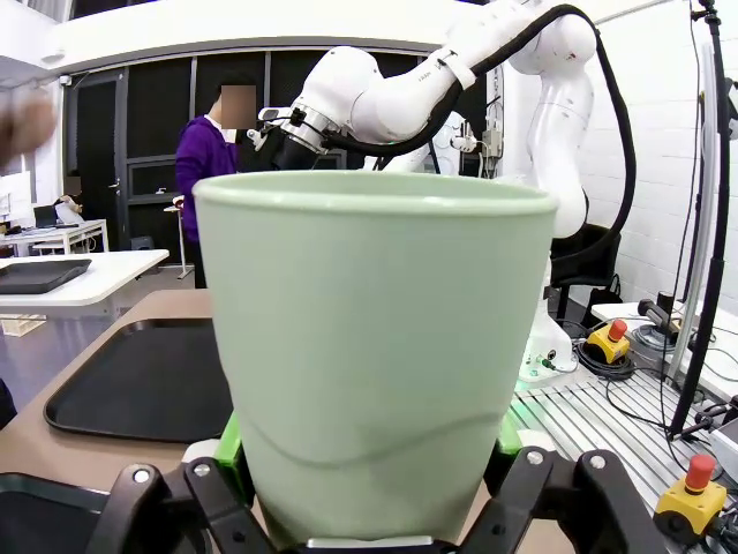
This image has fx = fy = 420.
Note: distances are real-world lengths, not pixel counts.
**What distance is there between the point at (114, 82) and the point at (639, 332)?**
216.1 in

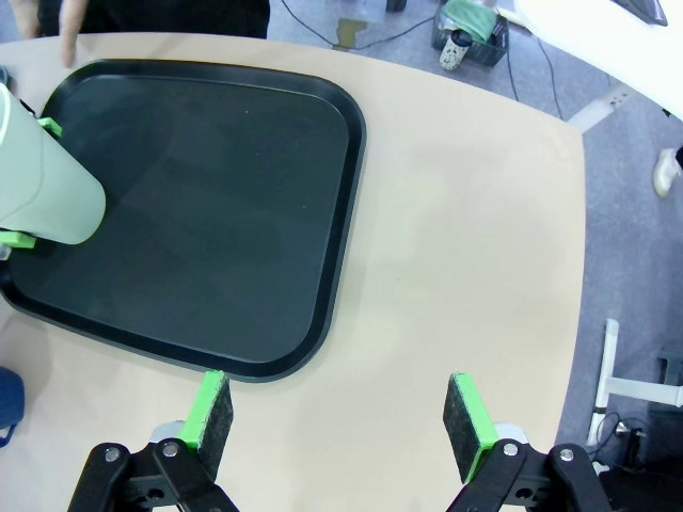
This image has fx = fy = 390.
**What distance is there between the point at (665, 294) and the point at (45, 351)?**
79.0 in

